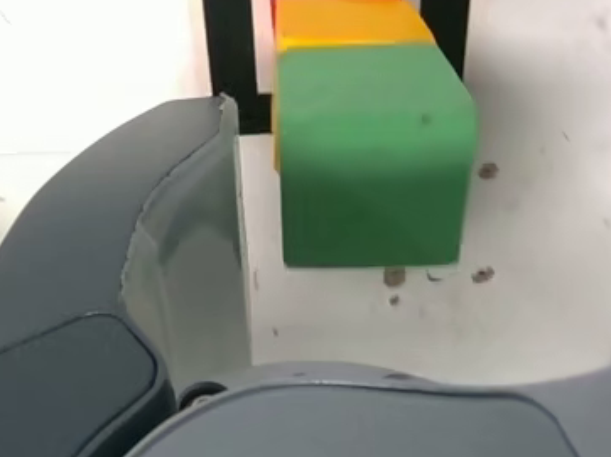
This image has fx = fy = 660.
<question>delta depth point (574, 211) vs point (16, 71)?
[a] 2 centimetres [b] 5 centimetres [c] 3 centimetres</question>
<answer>b</answer>
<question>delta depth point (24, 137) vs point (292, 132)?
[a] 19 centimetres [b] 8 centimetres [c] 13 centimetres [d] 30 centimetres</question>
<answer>c</answer>
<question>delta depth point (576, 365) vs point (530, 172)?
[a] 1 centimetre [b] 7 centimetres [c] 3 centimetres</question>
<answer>b</answer>
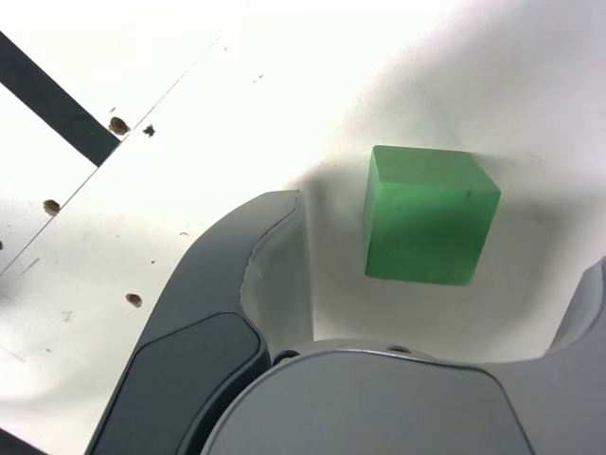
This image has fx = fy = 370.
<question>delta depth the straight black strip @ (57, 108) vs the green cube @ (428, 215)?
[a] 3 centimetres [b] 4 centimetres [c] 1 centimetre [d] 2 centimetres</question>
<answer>b</answer>
